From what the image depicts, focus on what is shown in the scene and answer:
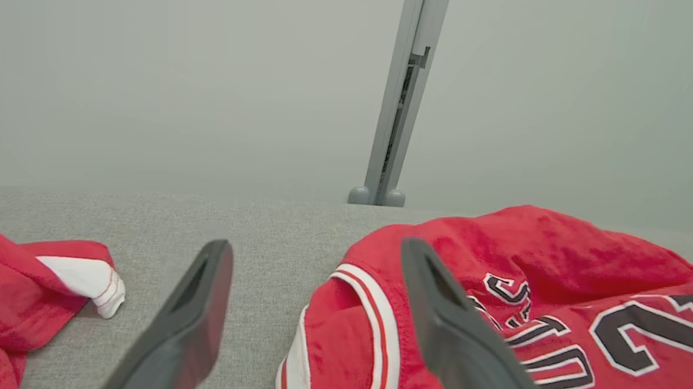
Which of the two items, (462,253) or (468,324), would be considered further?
(462,253)

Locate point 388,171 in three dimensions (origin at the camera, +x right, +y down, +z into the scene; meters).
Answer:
(0.080, -0.042, 0.811)

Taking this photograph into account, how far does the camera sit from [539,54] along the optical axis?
74.7 cm

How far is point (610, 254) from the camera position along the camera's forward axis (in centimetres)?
31.5

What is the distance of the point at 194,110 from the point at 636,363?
656 mm

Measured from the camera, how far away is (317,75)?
0.703m

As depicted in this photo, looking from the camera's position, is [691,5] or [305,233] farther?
[691,5]

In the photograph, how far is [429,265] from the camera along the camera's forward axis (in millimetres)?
93

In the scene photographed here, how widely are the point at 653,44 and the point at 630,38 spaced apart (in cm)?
5.2

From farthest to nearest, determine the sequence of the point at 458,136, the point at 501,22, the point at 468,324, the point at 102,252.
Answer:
the point at 458,136
the point at 501,22
the point at 102,252
the point at 468,324

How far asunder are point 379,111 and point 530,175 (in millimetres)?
342

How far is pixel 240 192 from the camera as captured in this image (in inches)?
30.35

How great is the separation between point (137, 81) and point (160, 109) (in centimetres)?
5.2

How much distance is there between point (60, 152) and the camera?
683mm

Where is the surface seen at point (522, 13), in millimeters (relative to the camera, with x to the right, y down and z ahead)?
(283, -291, 711)

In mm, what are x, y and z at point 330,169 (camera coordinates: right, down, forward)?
(-28, -44, 783)

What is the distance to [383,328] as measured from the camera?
23.5 centimetres

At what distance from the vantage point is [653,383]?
234 mm

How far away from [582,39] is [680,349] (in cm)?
65.2

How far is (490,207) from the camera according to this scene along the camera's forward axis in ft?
2.825

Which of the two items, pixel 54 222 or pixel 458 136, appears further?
pixel 458 136

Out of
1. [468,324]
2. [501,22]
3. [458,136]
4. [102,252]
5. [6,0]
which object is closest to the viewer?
[468,324]

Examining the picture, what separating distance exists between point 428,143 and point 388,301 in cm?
57.5
